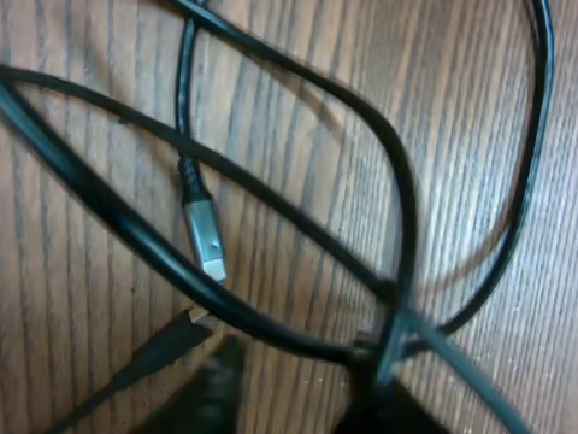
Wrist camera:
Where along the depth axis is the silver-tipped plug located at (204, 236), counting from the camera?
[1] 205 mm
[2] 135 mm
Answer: 2
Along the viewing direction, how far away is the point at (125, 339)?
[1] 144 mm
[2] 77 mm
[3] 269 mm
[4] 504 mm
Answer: 1
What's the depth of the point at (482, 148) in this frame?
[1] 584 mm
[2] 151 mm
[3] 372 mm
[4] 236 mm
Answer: 2
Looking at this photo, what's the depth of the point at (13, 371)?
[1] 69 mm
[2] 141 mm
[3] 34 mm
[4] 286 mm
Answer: 2
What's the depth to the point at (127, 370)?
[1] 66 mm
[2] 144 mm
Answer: 2
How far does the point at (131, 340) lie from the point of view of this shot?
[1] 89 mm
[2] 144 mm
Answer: 2
